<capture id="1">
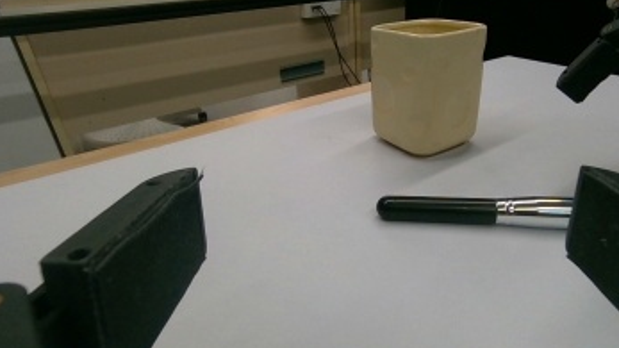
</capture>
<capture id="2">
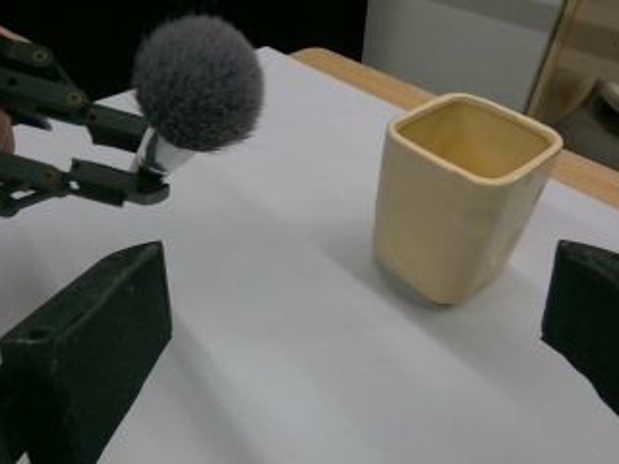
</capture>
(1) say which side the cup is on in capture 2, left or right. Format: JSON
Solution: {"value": "right"}
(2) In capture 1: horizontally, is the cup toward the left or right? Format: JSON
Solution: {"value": "right"}
